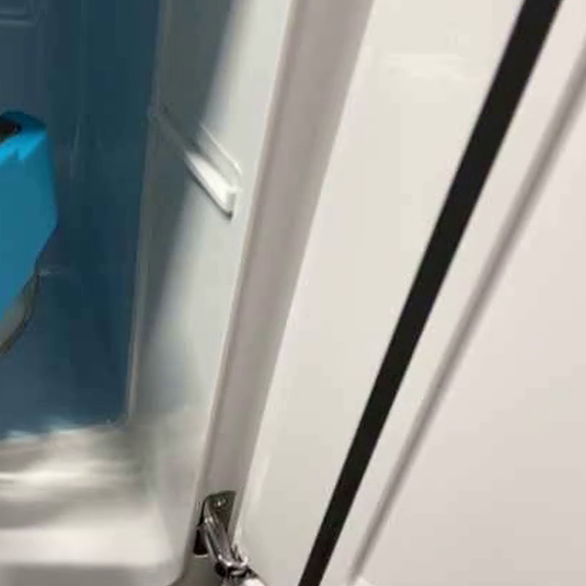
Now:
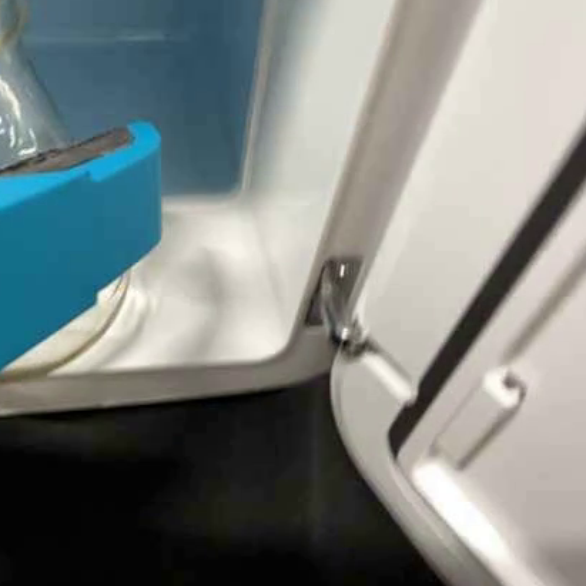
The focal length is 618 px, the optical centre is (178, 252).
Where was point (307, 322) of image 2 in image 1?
[195, 552]
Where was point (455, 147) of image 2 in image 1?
[285, 415]
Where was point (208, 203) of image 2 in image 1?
[98, 432]
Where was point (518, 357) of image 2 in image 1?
[359, 574]
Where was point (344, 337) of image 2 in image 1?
[227, 566]
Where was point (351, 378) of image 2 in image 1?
out of view
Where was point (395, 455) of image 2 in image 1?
out of view
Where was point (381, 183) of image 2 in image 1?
[239, 433]
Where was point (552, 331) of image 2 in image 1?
[377, 555]
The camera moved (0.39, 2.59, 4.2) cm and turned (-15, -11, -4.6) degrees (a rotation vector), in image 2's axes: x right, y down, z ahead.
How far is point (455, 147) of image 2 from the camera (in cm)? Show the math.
Same point in image 1: (285, 415)
Lens distortion: small
Corrected for the turn = (285, 415) rotated by (15, 11, 4.6) degrees = (400, 266)
Shift in y = 266 - 147 = 119 px
Pixels from centre = 266 - 252 = 14 px
Depth = (focal length * move down - pixels from centre * move ahead) / shift = (618 * 2.59 - 14 * 4.2) / 119 = (1600.62 - 58.8) / 119 = 1541.82 / 119 = 13.0 cm
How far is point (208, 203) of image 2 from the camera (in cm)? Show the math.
Same point in image 1: (98, 432)
Lens distortion: small
Corrected for the turn = (98, 432) rotated by (15, 11, 4.6) degrees = (211, 262)
Shift in y = 262 - 203 = 59 px
Pixels from centre = 262 - 252 = 10 px
Depth = (focal length * move down - pixels from centre * move ahead) / shift = (618 * 2.59 - 10 * 4.2) / 59 = (1600.62 - 42) / 59 = 1558.62 / 59 = 26.4 cm
